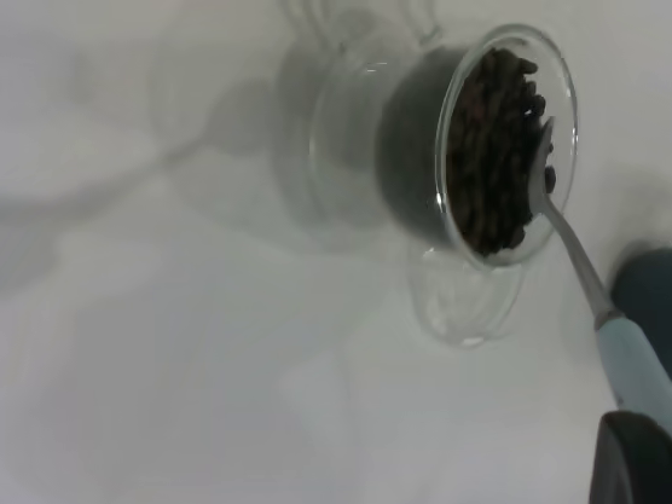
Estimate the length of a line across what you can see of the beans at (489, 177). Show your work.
True size ≈ 7.5 cm
Edges: (480, 254), (505, 48)
Apparent size = √((505 - 480)² + (254 - 48)²) = 208 px
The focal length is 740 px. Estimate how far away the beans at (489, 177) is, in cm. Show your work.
Depth = focal length · true size / apparent size = 740 · 7.5 / 208 = 26.7 cm
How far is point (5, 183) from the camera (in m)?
0.233
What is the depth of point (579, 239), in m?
0.485
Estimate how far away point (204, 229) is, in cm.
28.3
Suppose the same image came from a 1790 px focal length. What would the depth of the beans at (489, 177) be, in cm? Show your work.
Depth = focal length · true size / apparent size = 1790 · 7.5 / 208 = 64.5 cm
